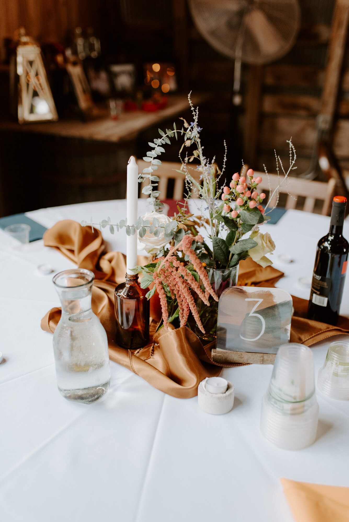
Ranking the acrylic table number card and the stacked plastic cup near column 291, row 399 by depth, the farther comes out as the acrylic table number card.
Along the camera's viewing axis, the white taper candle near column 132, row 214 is 105.5 cm out.
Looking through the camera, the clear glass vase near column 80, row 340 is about 100.2 cm away.
